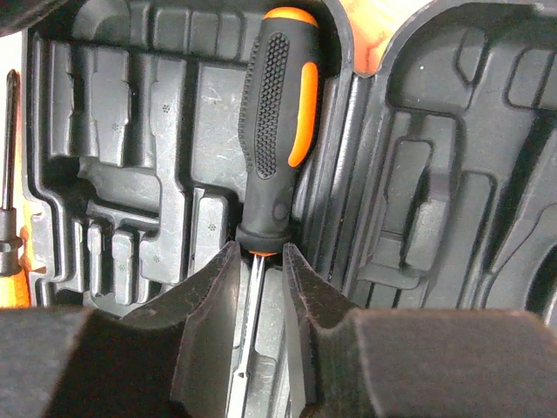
Which is the far one, pixel (127, 266) or pixel (150, 17)?
Answer: pixel (127, 266)
camera to pixel (522, 379) distance pls
(Unit: metres)
Answer: 0.030 m
What's the length of the vector from pixel (127, 266) to pixel (312, 192), in metres?
Answer: 0.106 m
In the actual world, pixel (150, 17) is how far from pixel (471, 269), in metres?
Answer: 0.176 m
Work out whether pixel (42, 71) or pixel (438, 207) is the more distant one.
Answer: pixel (42, 71)
How far away does pixel (471, 269) sit from the point where this was shot, in metres?
Answer: 0.141 m
